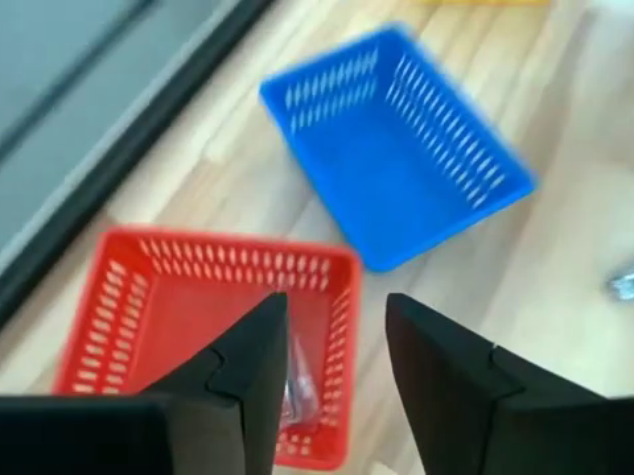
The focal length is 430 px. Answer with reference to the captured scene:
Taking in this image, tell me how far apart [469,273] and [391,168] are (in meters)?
0.095

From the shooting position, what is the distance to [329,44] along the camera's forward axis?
1.235ft

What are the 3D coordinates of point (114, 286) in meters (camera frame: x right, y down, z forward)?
(-0.123, 0.030, 0.253)

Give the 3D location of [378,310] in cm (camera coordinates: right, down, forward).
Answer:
(4.0, 4.9, 28.6)

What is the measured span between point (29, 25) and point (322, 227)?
1571 millimetres

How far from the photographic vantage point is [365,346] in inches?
10.90

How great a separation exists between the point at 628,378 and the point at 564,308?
5.3cm

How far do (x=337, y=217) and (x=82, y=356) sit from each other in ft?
0.536

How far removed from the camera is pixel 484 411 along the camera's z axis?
0.061 meters

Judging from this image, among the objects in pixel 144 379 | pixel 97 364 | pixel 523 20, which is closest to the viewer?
pixel 97 364

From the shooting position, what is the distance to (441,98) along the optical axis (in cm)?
29.6

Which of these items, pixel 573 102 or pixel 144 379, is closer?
pixel 144 379

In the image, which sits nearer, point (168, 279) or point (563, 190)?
point (168, 279)

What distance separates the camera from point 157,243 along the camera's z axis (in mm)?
253

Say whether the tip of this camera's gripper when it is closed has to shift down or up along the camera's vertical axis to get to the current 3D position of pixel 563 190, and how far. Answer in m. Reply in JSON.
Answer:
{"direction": "up", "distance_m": 0.055}

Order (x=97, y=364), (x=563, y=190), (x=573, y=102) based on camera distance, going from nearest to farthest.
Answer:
(x=97, y=364), (x=563, y=190), (x=573, y=102)

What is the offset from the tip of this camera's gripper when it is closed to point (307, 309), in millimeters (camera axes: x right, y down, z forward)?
(-13, 27, 173)

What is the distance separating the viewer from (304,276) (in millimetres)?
271

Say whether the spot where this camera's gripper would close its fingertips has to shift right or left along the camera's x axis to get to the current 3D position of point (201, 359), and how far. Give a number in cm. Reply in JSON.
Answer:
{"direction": "left", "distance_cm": 2.5}

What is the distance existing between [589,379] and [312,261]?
0.616 feet

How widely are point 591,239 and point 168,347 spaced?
299 mm

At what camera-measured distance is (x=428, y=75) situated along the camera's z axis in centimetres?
30.0

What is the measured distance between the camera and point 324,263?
0.833ft

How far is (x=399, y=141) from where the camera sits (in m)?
0.332

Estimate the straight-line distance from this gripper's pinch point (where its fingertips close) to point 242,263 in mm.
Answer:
162

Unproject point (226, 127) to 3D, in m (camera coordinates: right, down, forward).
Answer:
(-0.074, -0.089, 0.344)

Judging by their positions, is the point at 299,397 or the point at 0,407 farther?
the point at 299,397
